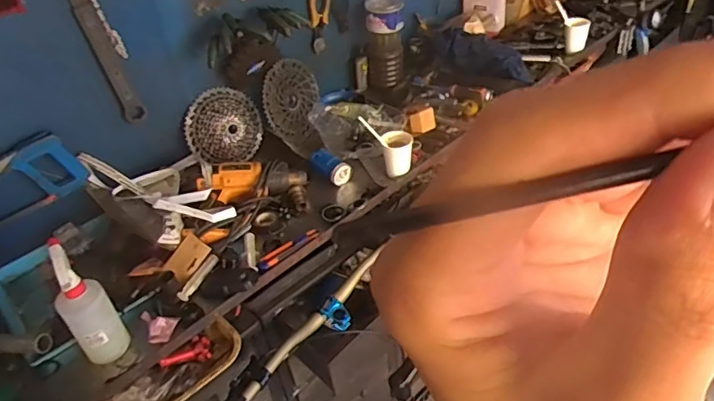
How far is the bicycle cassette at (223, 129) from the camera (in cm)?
129.7
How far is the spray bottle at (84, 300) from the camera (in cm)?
86.0
